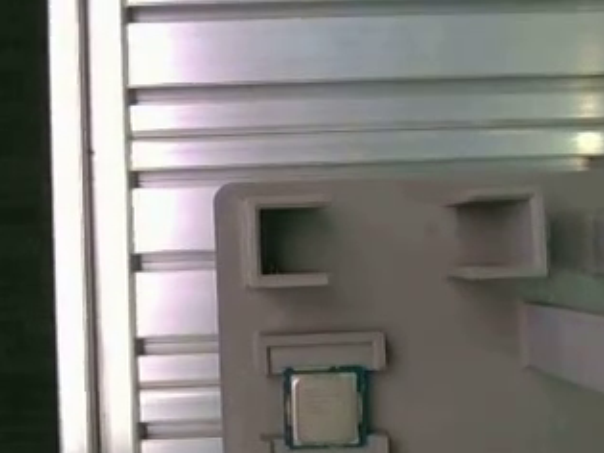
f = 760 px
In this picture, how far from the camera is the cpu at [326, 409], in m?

roughly 0.346 meters

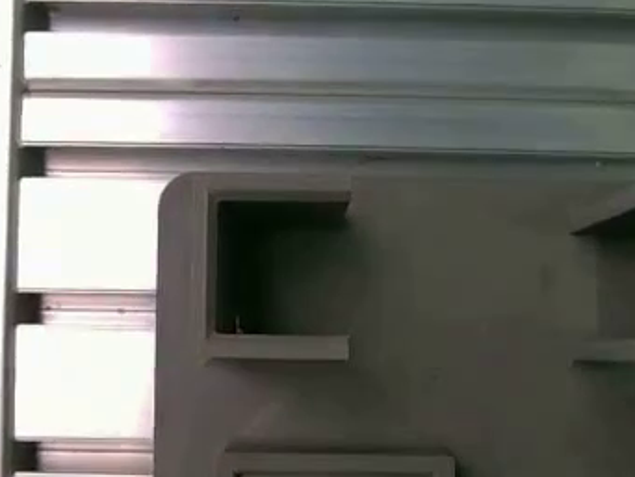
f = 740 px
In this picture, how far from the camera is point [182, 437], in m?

roughly 0.185 meters

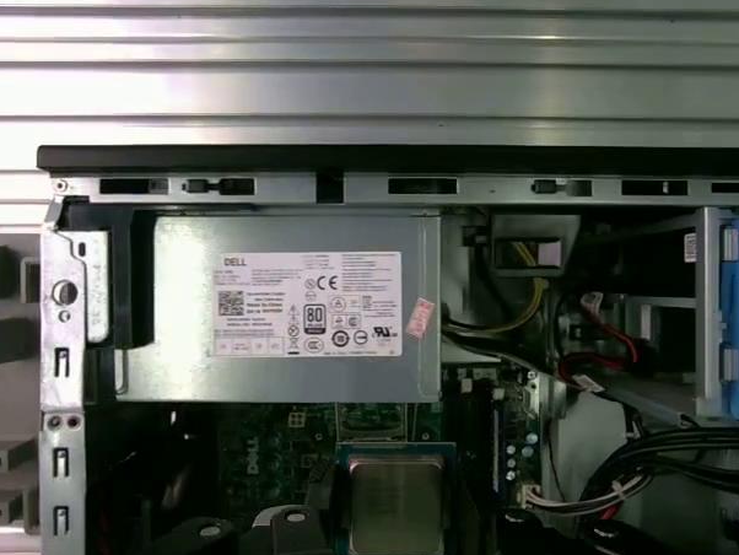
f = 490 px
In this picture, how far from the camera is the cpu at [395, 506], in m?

roughly 0.147 meters

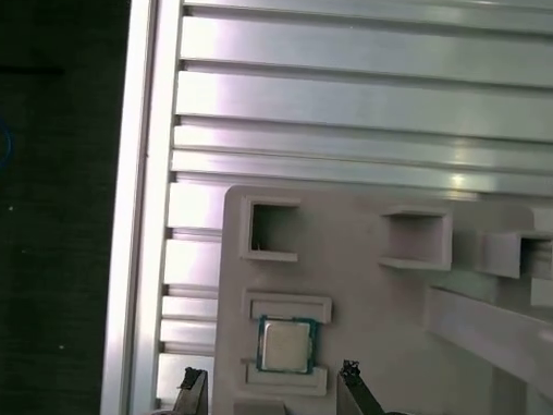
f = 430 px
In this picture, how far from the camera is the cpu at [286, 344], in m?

roughly 0.280 meters

